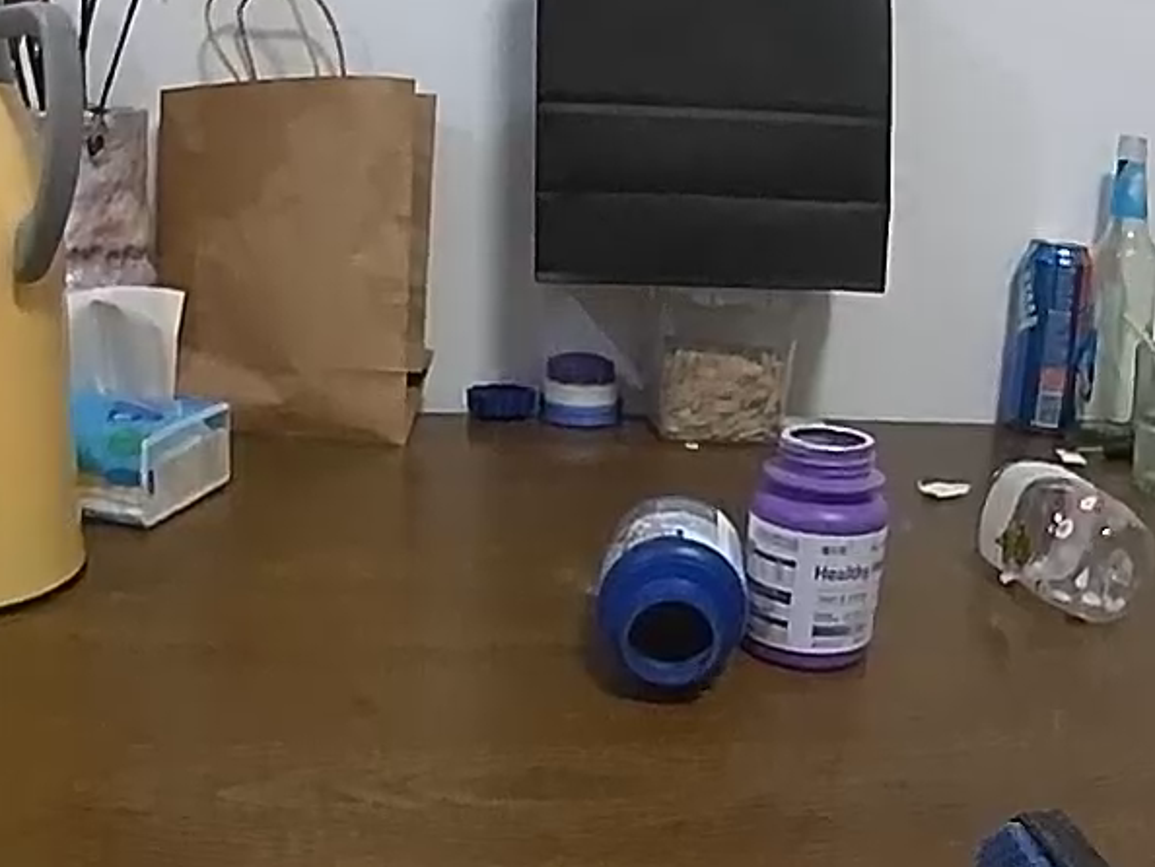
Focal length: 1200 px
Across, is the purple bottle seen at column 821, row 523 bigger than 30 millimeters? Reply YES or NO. YES
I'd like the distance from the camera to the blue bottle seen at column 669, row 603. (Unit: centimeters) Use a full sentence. The blue bottle seen at column 669, row 603 is at a depth of 47.4 centimeters.
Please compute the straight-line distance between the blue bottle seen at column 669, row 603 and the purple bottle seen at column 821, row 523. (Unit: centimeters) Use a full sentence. A straight line from the blue bottle seen at column 669, row 603 to the purple bottle seen at column 821, row 523 would be 7.9 centimeters long.
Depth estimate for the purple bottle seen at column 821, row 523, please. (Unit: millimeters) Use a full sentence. The purple bottle seen at column 821, row 523 sits 495 millimeters from the camera.
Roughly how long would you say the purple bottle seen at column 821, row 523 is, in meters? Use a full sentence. Taking its longest dimension, the purple bottle seen at column 821, row 523 measures about 0.108 meters.
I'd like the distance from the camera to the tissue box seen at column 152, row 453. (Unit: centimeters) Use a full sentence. The tissue box seen at column 152, row 453 is at a depth of 66.0 centimeters.
